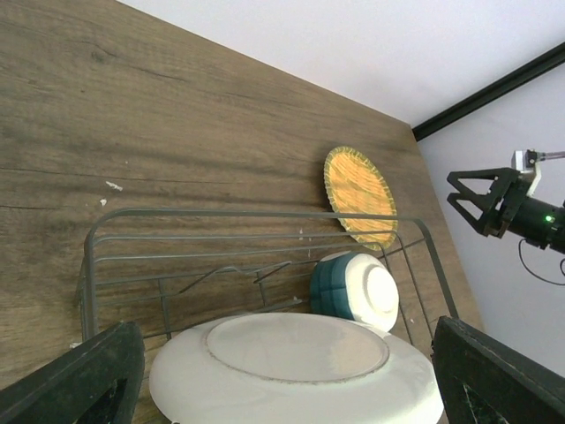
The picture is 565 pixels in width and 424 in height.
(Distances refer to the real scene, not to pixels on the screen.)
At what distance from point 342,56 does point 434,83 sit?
261 millimetres

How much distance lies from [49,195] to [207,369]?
7.65 inches

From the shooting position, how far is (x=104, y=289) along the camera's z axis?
0.28 meters

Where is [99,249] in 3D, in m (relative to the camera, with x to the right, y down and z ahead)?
(-0.156, 0.029, 0.287)

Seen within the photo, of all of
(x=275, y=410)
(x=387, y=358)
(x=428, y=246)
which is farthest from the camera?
(x=428, y=246)

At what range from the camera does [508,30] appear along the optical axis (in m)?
0.61

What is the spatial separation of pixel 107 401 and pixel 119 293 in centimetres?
22.8

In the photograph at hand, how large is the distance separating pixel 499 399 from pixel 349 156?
0.53 metres

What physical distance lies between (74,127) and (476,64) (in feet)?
2.39

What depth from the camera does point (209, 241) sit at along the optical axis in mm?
363

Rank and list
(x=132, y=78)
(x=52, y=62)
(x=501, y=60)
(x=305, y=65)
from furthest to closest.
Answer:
(x=501, y=60) → (x=305, y=65) → (x=132, y=78) → (x=52, y=62)

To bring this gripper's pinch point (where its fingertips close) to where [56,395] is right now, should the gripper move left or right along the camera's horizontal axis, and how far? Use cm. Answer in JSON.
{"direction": "left", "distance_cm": 4.2}

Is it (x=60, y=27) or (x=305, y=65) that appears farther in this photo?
(x=305, y=65)

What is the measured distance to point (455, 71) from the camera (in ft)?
2.30

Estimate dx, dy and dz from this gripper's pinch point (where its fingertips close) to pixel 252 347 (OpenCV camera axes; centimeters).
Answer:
(-2.3, 5.5, 13.8)

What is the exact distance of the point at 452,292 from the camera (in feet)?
2.29

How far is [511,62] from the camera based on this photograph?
71.4 centimetres

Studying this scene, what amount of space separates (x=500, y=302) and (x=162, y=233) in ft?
2.50

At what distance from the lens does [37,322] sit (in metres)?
0.24

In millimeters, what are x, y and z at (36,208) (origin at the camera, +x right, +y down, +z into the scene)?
(-195, -5, 268)

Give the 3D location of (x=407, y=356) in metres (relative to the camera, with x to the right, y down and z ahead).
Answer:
(0.084, 0.098, 0.237)

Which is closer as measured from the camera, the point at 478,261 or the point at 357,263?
the point at 357,263

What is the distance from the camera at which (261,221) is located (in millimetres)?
421

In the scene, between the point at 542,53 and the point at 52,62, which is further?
the point at 542,53

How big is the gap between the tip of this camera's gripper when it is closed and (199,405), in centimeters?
11.3

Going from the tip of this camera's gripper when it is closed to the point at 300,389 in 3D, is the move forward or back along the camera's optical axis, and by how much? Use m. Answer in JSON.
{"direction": "forward", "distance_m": 0.090}

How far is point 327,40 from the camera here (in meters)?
0.54
